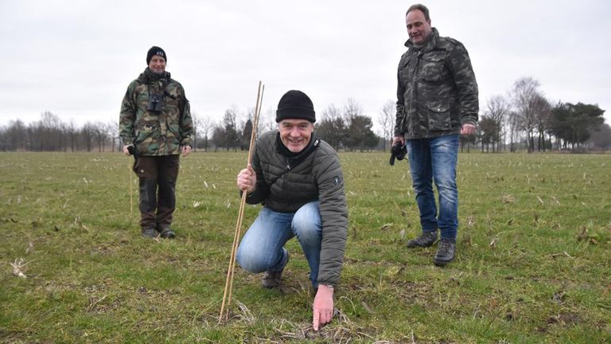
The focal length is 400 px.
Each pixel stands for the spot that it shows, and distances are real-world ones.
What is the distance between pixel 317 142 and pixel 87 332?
2255 mm

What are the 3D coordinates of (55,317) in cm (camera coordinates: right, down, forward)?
(-193, 112, 308)

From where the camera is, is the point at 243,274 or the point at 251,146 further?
the point at 243,274

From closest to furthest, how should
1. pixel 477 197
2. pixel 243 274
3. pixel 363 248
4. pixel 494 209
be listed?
1. pixel 243 274
2. pixel 363 248
3. pixel 494 209
4. pixel 477 197

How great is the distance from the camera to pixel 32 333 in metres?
2.87

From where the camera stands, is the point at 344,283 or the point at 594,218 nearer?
the point at 344,283

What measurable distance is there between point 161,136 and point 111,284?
8.17 ft

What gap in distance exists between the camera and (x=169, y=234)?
5.59m

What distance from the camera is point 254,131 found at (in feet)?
11.0

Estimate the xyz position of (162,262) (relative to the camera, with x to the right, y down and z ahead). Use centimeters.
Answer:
(-159, 101, 447)

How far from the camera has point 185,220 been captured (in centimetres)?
683

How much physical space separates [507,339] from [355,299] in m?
1.18

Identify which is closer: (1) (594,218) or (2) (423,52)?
(2) (423,52)

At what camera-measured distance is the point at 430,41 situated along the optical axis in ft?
15.2

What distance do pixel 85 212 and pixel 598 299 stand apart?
771 cm

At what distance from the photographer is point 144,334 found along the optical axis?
113 inches

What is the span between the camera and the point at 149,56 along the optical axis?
555 cm

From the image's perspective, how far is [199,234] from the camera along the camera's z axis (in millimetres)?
5777

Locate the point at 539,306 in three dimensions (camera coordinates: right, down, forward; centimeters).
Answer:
(192, 110, 329)

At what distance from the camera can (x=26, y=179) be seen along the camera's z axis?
44.3 feet

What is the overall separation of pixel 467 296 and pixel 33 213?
7241 mm

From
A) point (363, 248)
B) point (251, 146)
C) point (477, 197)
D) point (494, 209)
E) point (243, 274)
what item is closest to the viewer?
point (251, 146)

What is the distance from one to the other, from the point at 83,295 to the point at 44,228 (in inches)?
129
